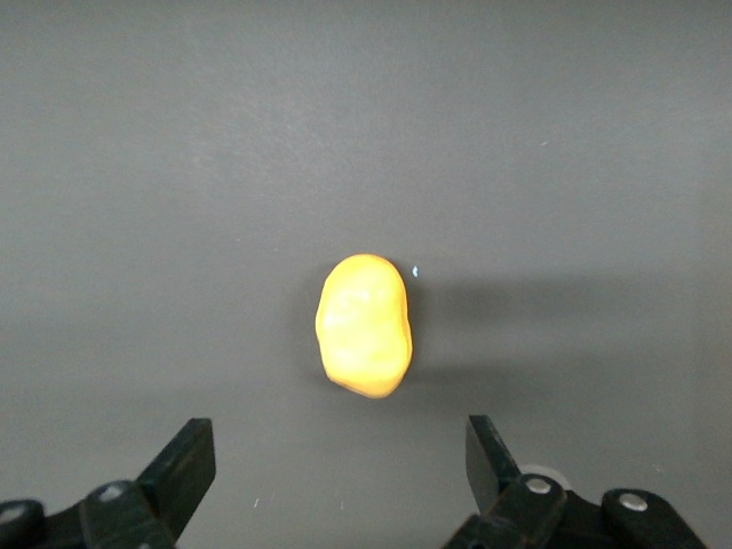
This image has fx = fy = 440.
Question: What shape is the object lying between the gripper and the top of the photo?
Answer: It is a lumpy, rounded oval.

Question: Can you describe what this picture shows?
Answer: A smooth yellow, potato-like lump lies on a plain grey surface, with two black gripper fingers reaching in from the bottom corners.

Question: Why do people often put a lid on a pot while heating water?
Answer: A lid traps heat, so the water boils sooner.

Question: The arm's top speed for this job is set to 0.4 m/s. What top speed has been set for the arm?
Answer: The arm's top speed is set to 0.4 m/s.

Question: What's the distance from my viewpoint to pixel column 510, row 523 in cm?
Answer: 9.0 centimeters.

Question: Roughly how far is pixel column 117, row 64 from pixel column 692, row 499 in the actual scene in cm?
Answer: 52.6 centimeters.

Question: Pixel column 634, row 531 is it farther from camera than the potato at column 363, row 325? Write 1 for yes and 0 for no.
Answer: 0

